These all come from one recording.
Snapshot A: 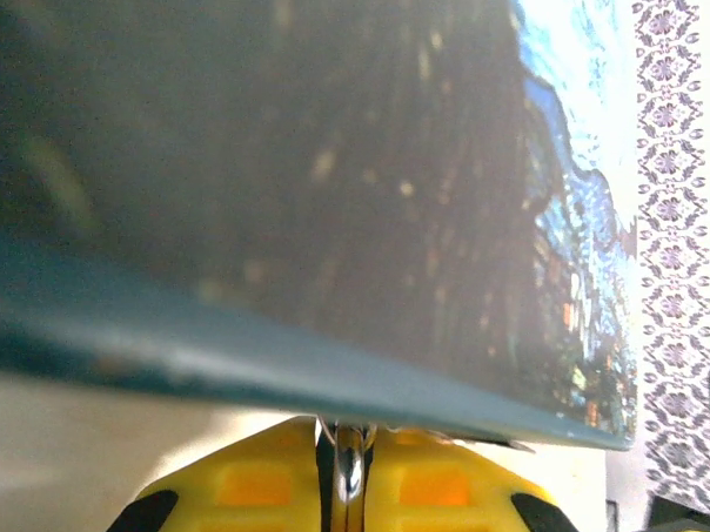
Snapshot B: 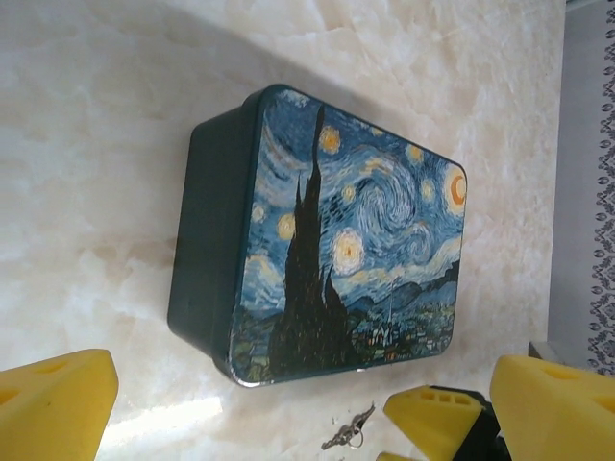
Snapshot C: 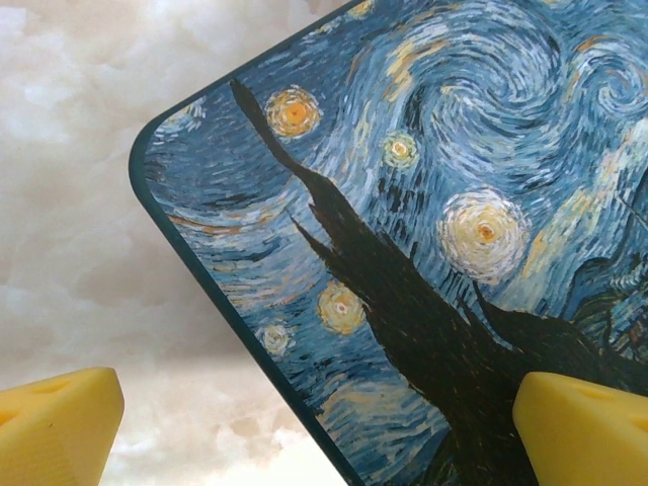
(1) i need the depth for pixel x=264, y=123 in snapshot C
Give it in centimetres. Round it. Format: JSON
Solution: {"answer_cm": 10}
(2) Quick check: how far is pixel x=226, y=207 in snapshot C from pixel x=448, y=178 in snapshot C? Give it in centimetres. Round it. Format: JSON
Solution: {"answer_cm": 5}
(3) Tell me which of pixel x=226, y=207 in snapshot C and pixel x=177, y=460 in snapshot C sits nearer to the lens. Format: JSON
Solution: {"answer": "pixel x=226, y=207 in snapshot C"}
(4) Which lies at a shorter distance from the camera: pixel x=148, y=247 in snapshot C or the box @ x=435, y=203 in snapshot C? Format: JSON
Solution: {"answer": "box @ x=435, y=203 in snapshot C"}
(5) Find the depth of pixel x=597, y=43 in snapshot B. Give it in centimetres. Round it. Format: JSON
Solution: {"answer_cm": 62}
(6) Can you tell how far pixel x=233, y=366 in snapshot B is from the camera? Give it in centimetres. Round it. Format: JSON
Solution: {"answer_cm": 15}
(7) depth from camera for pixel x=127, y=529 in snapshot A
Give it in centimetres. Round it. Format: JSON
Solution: {"answer_cm": 5}
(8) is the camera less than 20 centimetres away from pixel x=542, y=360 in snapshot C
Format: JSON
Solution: {"answer": true}
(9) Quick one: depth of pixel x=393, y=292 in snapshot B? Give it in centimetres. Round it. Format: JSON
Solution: {"answer_cm": 21}
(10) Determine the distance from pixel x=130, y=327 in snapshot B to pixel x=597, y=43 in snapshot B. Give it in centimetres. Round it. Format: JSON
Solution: {"answer_cm": 81}
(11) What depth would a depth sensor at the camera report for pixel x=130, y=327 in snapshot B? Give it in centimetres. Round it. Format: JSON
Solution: {"answer_cm": 20}
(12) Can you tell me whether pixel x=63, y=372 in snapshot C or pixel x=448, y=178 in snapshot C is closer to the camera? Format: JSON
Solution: {"answer": "pixel x=448, y=178 in snapshot C"}
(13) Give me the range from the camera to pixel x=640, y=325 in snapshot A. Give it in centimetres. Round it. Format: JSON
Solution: {"answer_cm": 59}
